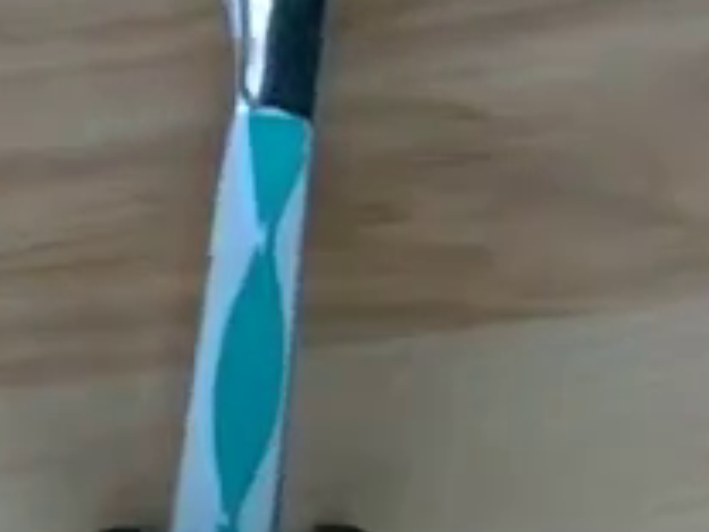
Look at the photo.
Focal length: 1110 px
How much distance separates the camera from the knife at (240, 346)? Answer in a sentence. The image puts the knife at (240, 346) at a depth of 4.2 inches.
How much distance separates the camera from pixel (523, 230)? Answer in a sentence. Pixel (523, 230) sits 4.6 inches from the camera.
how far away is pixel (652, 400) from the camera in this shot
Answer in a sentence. From the viewpoint of this photo, pixel (652, 400) is 4.9 inches away.
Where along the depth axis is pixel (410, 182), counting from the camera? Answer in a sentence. In this image, the depth of pixel (410, 182) is roughly 4.5 inches.
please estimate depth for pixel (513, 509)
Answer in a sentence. Looking through the camera, pixel (513, 509) is about 4.9 inches away.
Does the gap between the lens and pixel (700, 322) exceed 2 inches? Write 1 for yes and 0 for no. 1
